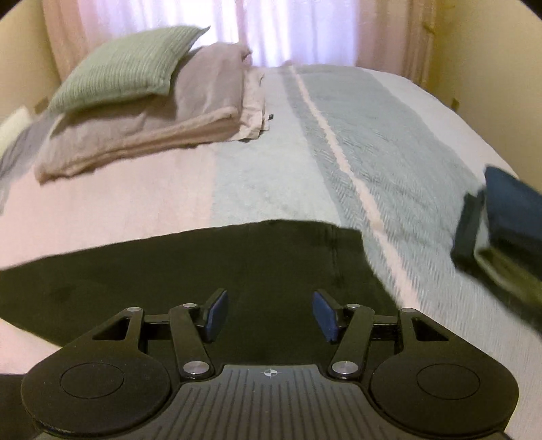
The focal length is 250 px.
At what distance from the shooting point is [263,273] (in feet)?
1.117

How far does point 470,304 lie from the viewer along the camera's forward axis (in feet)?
0.916

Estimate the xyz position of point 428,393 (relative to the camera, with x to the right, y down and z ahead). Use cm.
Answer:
(3.9, 3.7, 4.1)

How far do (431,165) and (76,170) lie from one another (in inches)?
36.99

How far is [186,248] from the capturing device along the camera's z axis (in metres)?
0.386

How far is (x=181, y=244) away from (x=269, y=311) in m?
0.183

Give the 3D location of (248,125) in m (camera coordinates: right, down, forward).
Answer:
(-0.035, -0.270, 0.584)

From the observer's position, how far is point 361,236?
14.95 inches

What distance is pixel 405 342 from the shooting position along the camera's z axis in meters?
0.064

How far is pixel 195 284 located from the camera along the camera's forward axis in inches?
13.39

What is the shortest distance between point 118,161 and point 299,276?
1.927ft

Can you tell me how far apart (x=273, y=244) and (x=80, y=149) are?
2.014 ft

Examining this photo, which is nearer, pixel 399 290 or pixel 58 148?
pixel 399 290

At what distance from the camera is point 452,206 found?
1.323 feet

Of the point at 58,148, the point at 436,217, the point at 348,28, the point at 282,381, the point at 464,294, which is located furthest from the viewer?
the point at 348,28

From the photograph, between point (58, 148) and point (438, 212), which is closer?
point (438, 212)

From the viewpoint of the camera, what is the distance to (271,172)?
0.508 m

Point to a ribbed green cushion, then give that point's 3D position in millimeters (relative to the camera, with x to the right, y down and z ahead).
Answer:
[129,68], at (-342, -426, 478)
